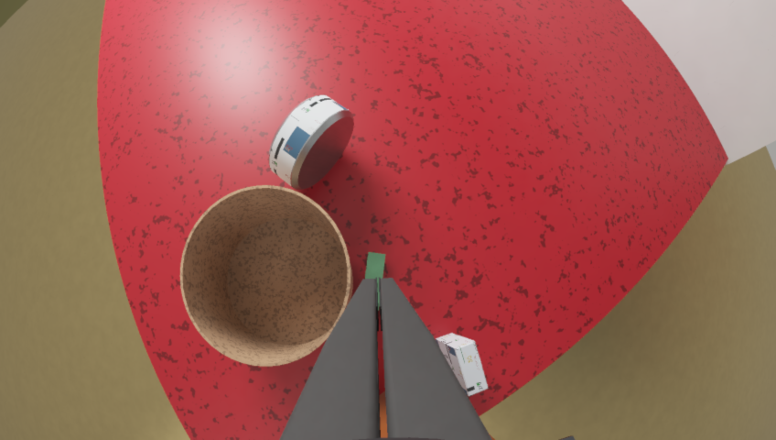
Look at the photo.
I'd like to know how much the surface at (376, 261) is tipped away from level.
~0 deg.
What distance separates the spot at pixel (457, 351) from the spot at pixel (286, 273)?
~16.5 cm.
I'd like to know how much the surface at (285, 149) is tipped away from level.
~41 deg.
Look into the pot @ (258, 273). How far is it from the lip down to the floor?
~8.7 cm.
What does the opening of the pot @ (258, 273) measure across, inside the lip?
~11.9 cm.
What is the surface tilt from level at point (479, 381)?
~0 deg.
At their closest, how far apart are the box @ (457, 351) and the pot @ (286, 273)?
~8.8 cm.
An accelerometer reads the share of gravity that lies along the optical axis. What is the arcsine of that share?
~75 deg.
